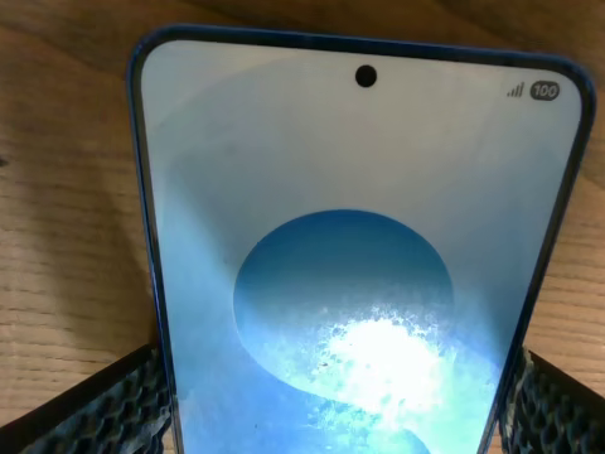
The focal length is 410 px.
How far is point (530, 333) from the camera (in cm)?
11.0
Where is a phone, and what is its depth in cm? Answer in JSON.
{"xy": [358, 163], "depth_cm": 6.5}
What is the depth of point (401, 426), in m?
0.090
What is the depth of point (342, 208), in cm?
6.9
